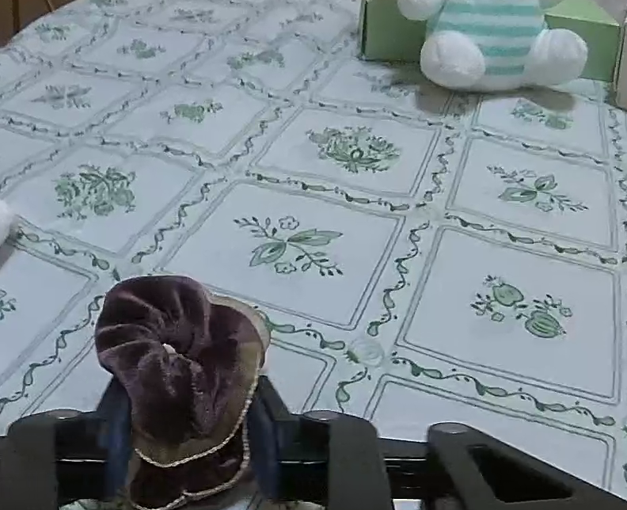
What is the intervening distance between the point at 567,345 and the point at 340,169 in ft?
0.456

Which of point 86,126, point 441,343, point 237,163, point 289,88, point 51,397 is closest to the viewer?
point 51,397

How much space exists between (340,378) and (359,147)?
0.485ft

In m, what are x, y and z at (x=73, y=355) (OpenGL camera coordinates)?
(-0.083, -0.036, -0.193)

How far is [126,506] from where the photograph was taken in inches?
5.96

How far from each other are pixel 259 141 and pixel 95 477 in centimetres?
23.6

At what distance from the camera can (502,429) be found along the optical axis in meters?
0.175

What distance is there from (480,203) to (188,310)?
6.38 inches

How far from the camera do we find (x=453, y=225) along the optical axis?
0.830 ft

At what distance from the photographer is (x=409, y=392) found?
0.186 metres

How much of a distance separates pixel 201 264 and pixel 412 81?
0.689 ft

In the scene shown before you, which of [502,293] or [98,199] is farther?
[98,199]

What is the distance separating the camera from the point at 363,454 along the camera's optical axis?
9.2 cm

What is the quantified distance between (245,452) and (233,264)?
9.6 cm

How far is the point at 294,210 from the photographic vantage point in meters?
0.260

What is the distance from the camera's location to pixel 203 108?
1.102 feet

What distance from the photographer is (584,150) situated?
306 millimetres

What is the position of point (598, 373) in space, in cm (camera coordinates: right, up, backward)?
(10.2, -4.1, -19.0)

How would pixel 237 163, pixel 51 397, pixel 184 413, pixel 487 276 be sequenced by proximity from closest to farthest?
pixel 184 413
pixel 51 397
pixel 487 276
pixel 237 163

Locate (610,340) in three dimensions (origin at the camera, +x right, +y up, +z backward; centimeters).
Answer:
(11.3, -3.1, -20.2)

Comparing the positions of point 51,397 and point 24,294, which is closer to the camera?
point 51,397

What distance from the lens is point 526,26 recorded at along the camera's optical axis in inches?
12.94

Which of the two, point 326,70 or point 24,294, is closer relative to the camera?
point 24,294
